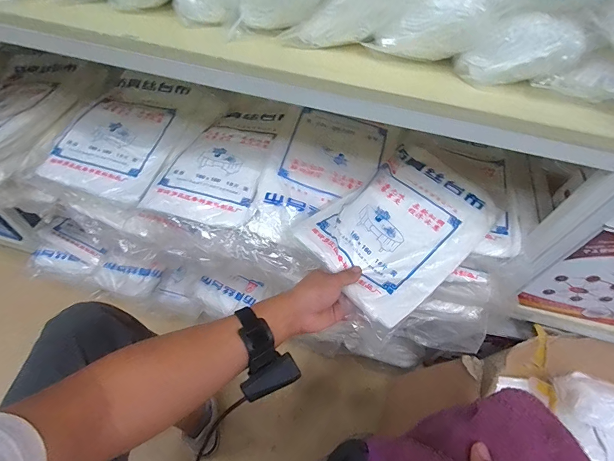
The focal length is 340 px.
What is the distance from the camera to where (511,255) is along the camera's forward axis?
1.835ft

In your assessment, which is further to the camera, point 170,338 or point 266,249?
point 266,249

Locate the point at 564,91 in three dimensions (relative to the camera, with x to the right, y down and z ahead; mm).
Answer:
(301, -162, 403)

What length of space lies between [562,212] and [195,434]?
89.4 cm

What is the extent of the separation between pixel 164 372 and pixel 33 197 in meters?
0.576

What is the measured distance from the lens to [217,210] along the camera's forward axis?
1.987 ft

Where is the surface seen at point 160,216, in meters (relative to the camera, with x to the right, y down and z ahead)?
(-0.258, -0.024, 0.607)

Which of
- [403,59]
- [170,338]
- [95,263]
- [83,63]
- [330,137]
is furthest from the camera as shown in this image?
[95,263]

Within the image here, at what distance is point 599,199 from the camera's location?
17.20 inches

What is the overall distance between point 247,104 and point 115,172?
0.306 m

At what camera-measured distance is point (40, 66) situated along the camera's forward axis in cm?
79.1

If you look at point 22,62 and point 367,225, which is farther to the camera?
point 22,62

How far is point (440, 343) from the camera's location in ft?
2.173

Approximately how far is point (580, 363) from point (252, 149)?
0.917m

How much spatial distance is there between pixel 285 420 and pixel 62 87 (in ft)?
3.235

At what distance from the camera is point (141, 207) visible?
24.06 inches

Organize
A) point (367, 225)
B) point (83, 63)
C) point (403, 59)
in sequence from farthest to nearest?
point (83, 63) → point (367, 225) → point (403, 59)

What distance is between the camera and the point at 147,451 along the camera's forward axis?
0.889 meters

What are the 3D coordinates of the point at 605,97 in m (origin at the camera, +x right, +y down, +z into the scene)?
(0.354, -0.157, 0.407)

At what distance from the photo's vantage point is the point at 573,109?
1.306ft

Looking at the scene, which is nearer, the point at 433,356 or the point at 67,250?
the point at 433,356

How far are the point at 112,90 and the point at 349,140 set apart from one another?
0.543 m

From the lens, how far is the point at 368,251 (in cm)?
54.6
